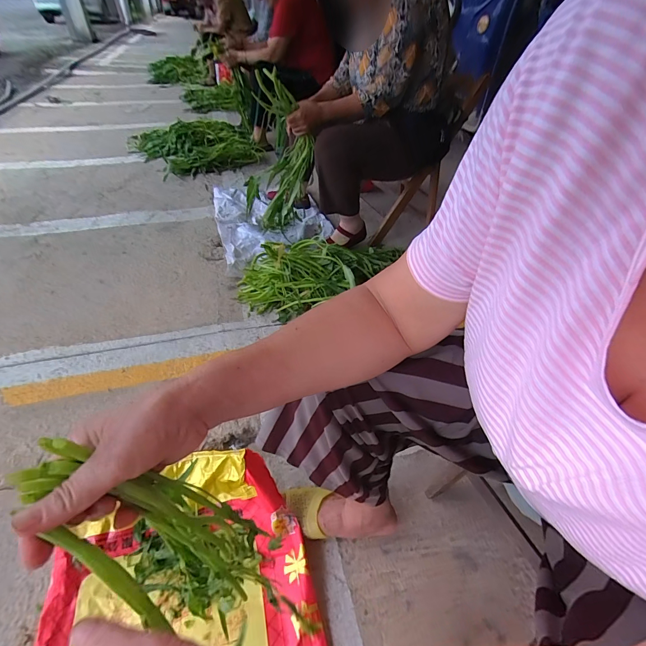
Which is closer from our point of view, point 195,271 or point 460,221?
point 460,221

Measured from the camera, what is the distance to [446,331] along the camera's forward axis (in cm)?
34.3

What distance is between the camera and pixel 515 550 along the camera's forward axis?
2.174 ft

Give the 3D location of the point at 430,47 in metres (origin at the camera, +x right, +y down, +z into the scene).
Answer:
(0.334, -0.850, 1.048)

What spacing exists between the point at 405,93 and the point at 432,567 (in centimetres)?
127.8

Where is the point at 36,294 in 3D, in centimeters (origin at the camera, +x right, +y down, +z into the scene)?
(-96.4, -9.5, 114.3)

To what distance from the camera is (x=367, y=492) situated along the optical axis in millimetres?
522

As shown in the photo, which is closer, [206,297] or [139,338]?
[139,338]

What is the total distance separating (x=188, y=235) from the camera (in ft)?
4.790

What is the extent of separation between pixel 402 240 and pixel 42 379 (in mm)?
1459

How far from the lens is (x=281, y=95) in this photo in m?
1.029

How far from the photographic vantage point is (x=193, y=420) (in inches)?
10.25

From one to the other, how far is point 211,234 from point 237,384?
1319mm

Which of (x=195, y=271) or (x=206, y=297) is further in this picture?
(x=195, y=271)

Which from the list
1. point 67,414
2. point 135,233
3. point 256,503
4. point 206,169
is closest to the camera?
point 256,503

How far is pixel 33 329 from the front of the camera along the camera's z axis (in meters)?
1.010

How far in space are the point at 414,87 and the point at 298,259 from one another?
67.0 centimetres

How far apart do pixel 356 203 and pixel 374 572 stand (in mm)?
1128

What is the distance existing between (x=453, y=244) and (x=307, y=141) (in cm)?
104.3

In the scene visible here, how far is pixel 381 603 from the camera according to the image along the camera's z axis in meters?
0.597

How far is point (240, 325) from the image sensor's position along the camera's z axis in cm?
105.5

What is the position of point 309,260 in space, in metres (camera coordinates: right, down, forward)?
(-0.044, -0.201, 1.092)

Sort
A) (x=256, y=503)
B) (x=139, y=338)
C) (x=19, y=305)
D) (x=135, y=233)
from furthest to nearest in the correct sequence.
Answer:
(x=135, y=233) → (x=19, y=305) → (x=139, y=338) → (x=256, y=503)
